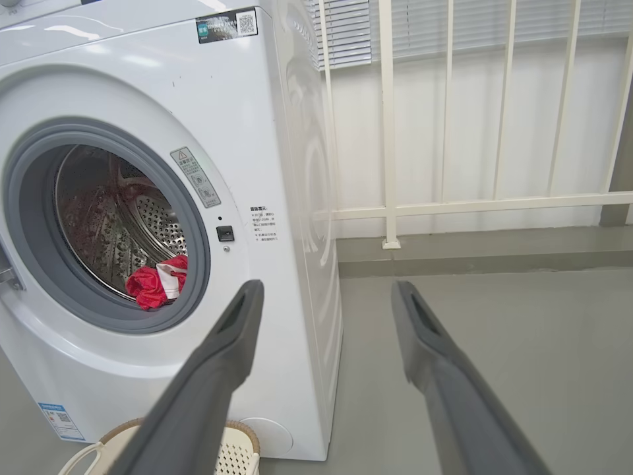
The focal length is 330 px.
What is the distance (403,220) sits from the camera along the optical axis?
1526mm

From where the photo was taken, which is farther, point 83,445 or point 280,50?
point 83,445

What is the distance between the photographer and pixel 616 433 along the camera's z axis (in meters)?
0.58

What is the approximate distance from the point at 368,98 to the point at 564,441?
1.25 meters

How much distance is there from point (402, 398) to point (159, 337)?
21.65 inches

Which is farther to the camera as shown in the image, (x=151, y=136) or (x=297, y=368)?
(x=297, y=368)

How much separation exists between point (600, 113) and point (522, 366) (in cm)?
109.3

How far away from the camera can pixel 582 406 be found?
65.0cm

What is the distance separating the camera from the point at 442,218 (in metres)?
1.51

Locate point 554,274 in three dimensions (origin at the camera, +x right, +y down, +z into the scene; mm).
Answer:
(900, 138, 1195)

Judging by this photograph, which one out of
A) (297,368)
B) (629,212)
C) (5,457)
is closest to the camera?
(297,368)

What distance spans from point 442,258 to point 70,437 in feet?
4.17

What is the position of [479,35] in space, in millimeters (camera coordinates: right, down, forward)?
(589, -730, 1203)

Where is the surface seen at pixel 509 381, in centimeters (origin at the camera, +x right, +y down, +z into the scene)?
(46.5, 34.7, 74.3)

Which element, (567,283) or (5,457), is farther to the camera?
(567,283)

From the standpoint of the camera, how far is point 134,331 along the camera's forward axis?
555mm

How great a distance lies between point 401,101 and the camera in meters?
1.34

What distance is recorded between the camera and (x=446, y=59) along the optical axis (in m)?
1.24

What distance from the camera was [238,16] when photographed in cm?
35.7

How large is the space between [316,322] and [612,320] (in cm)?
94.6

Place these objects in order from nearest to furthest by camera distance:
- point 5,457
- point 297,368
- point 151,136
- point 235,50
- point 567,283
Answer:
point 235,50, point 151,136, point 297,368, point 5,457, point 567,283

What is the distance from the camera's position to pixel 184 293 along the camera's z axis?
50.6 cm

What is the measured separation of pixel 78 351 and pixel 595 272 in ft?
5.27
